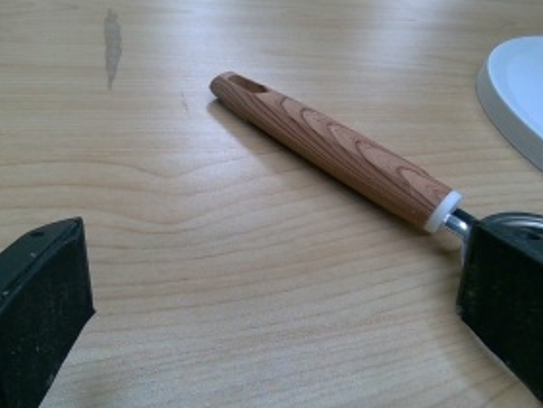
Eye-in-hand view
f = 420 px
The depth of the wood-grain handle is 6.3 in.
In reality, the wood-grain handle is 0.8 in wide.
